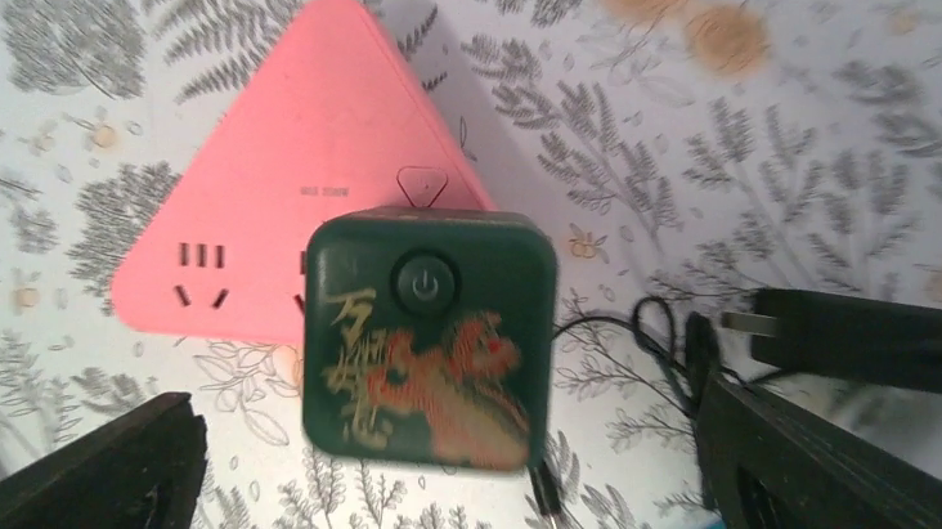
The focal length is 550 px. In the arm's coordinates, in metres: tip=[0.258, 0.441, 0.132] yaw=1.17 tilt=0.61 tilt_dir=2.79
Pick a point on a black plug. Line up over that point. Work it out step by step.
Black plug: at (852, 339)
Spot straight below the gripper: (467, 400)
Offset right in the image ≈ 0.115 m
Offset up in the image ≈ 0.011 m
Image right, in the arm's axes = (cos(yaw), sin(yaw)) = (cos(1.17), sin(1.17)) = (0.390, 0.921)
Image up, in the arm's axes = (-sin(yaw), cos(yaw)) = (-0.921, 0.390)
Move = offset right × image right + offset up × image up = 0.115 × (0.390, 0.921) + 0.011 × (-0.921, 0.390) = (0.035, 0.110) m
Goal = tip + move = (0.258, 0.441) + (0.035, 0.110) = (0.293, 0.551) m
Length of the move = √(0.035² + 0.110²) = 0.115 m
Lined up before moving (within 0.02 m)? 0.115 ≥ 0.02, so no
